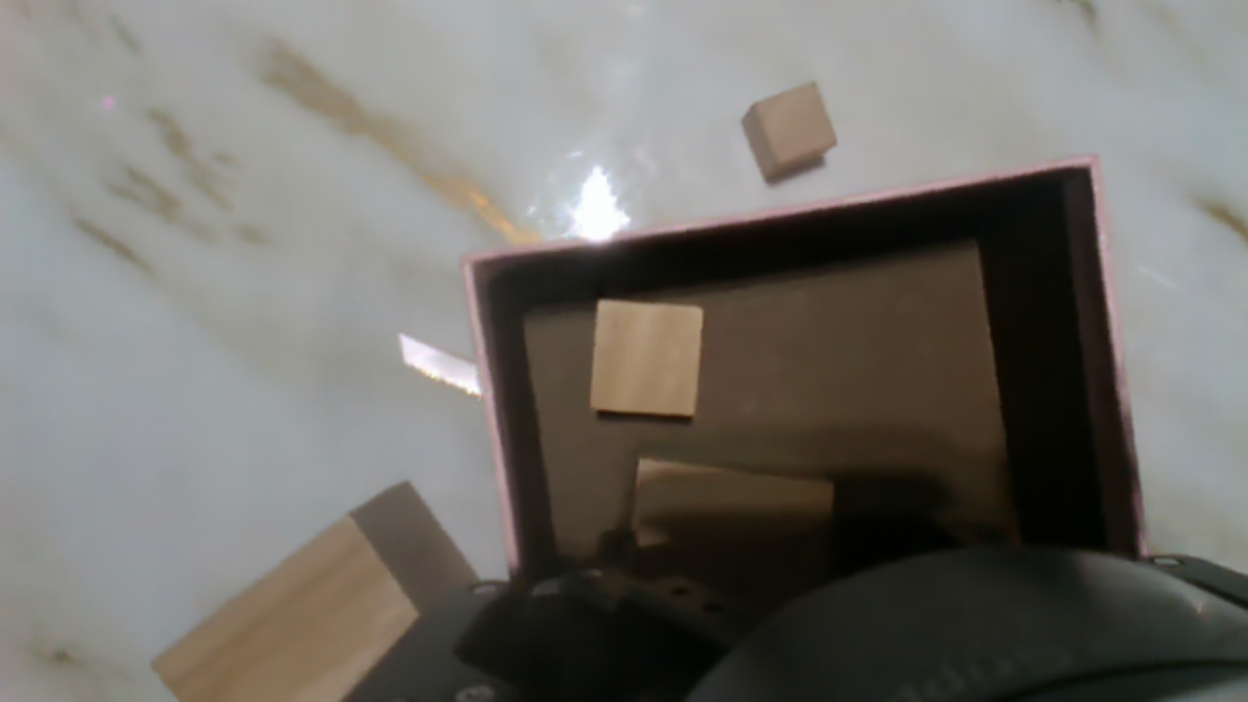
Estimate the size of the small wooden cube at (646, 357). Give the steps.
Physical size ≈ 2.9 cm
Opposite edges: (642, 412), (650, 305)
Size in pixels = √((650 - 642)² + (412 - 305)²) = 107 px
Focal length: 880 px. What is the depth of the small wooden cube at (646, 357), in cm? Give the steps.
Distance from the camera = focal length · physical size / size in pixels = 880 · 2.9 / 107 = 23.9 cm
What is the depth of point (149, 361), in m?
0.272
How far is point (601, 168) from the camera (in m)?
0.275
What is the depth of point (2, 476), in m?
0.271
